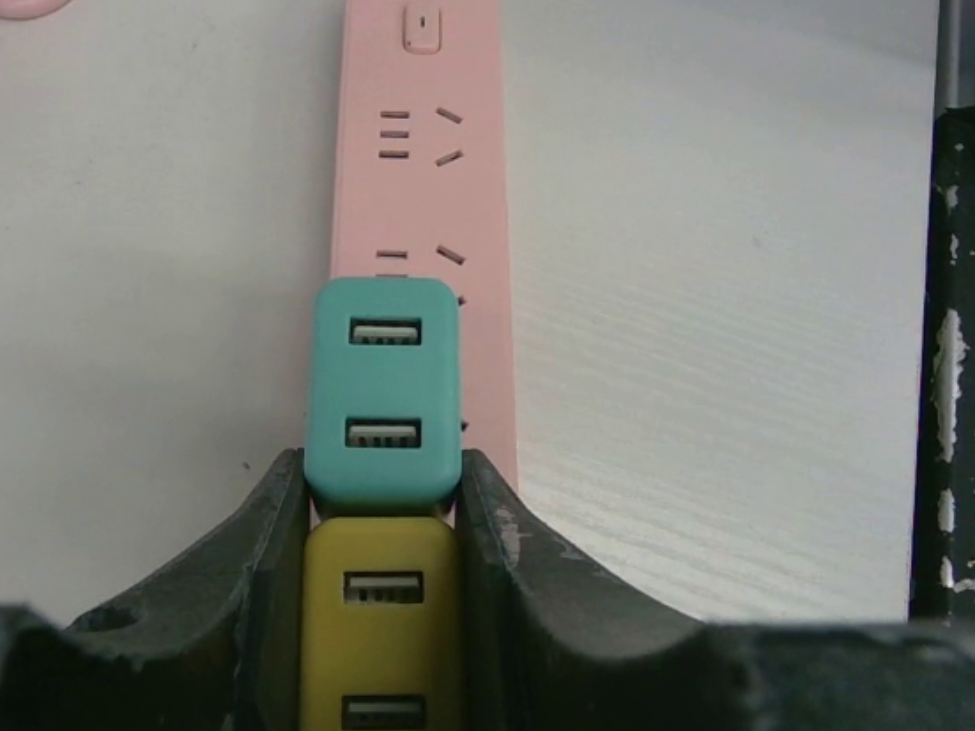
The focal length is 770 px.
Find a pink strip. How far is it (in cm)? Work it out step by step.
Position in the image: (423, 138)
Opposite edges: (333, 219), (508, 212)
Apparent size = sqrt((508 - 333)^2 + (219 - 212)^2) = 175 px
Actual size ≈ 4.4 cm
Distance from the camera = focal length * actual size / apparent size = 770 * 4.4 / 175 = 19.4 cm
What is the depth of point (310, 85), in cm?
23.9
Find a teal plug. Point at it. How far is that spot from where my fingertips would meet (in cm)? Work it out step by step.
Where the fingertips would meet: pixel (388, 466), depth ≈ 14.9 cm
Teal plug: pixel (386, 395), depth ≈ 12.5 cm
Forward = object depth - fingertip depth = 12.5 - 14.9 = -2.4 cm
Right of the fingertips ≈ 0.0 cm
Down from the fingertips ≈ -1.5 cm
Straight-line distance = sqrt(forward^2 + right^2 + down^2) = sqrt((-2.4)^2 + 0.0^2 + (-1.5)^2) = 2.8 cm
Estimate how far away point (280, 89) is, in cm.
23.8
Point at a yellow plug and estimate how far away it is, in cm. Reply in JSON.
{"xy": [379, 669], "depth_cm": 11.2}
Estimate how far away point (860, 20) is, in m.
0.26
